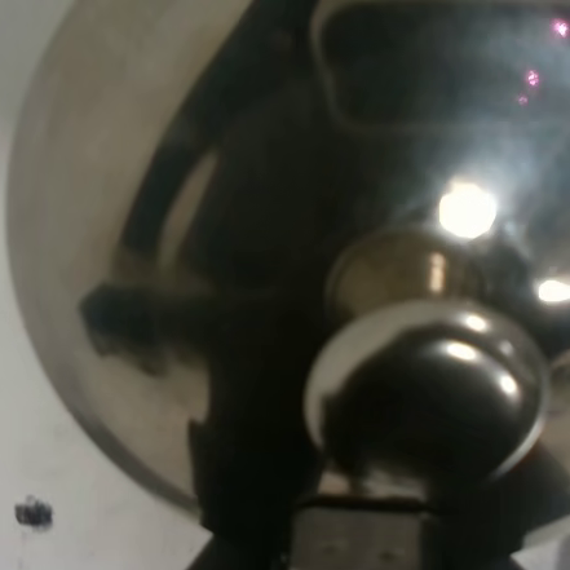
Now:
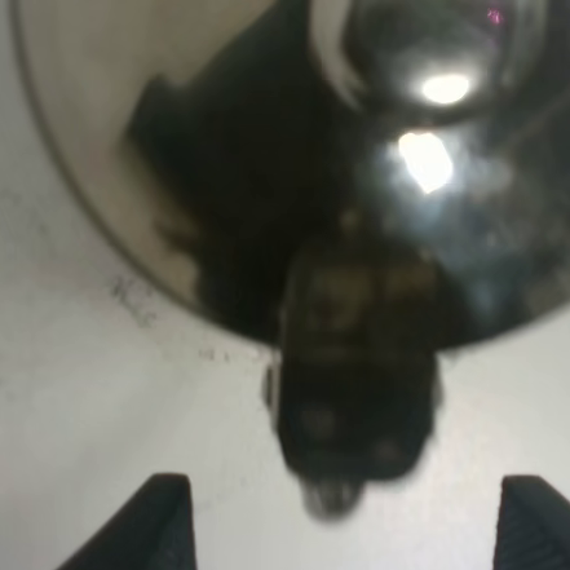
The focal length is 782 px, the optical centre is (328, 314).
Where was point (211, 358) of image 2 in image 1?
out of view
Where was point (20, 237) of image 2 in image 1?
out of view
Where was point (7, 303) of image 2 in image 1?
out of view
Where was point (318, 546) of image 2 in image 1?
out of view
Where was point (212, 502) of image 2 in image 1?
out of view
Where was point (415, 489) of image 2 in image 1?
out of view
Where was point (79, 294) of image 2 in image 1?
out of view
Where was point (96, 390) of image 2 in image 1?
out of view
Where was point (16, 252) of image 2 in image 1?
out of view
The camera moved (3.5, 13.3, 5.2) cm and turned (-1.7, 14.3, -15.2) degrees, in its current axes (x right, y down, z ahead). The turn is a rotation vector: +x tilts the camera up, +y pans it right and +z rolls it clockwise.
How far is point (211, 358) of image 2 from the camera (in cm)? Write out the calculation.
In image 1: out of view, so can't triangulate
Depth by eye ≈ 18.0 cm
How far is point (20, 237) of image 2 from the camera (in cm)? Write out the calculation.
In image 1: out of view, so can't triangulate
Depth by eye ≈ 17.1 cm
